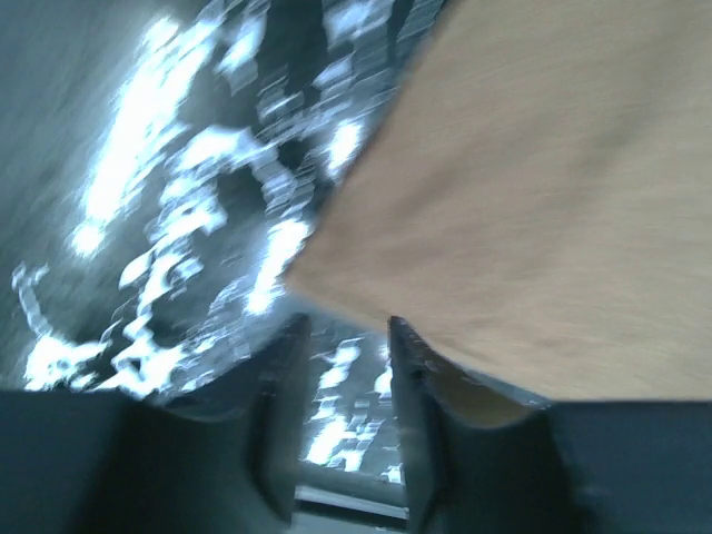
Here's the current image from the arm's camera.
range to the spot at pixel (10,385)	0.204 meters
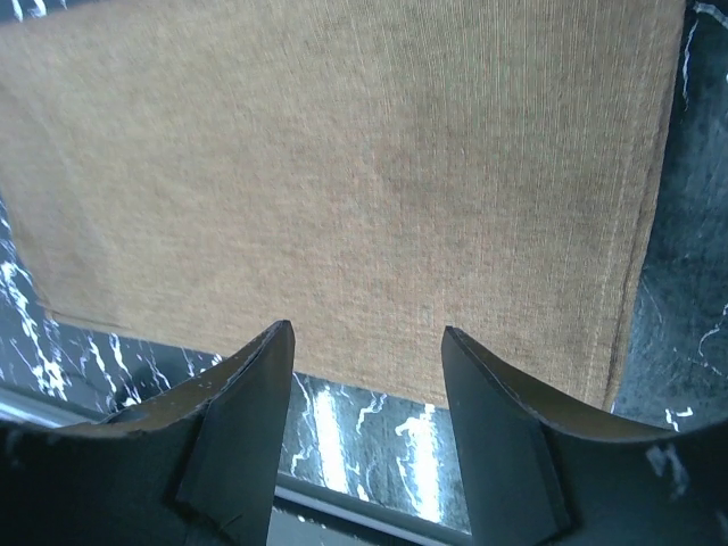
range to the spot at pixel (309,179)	0.248 meters
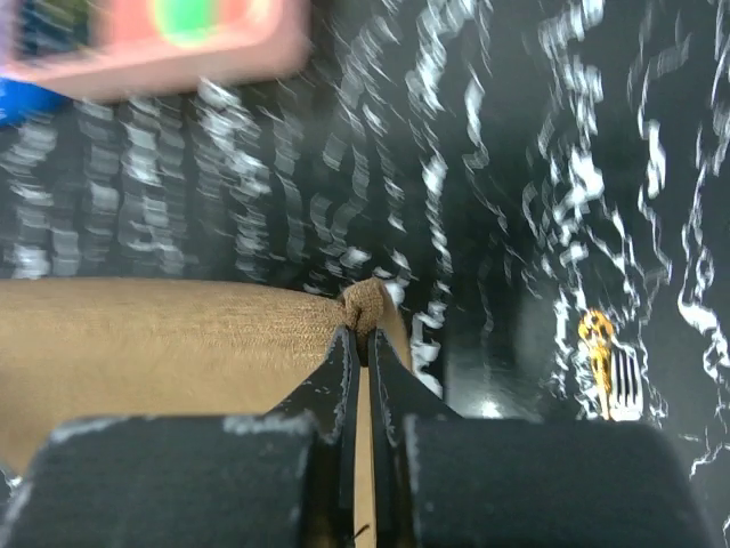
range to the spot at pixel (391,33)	0.414 meters
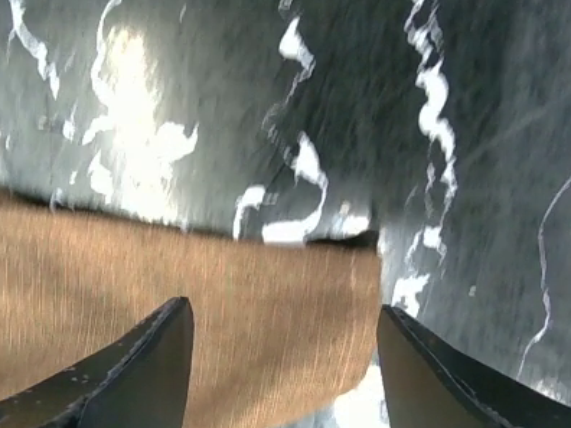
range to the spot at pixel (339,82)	0.159 meters
